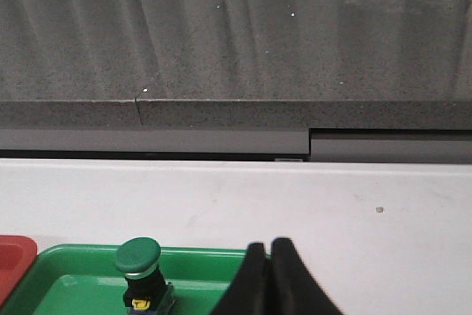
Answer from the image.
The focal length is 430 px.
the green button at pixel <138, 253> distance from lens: 36 cm.
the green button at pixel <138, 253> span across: 4 cm.
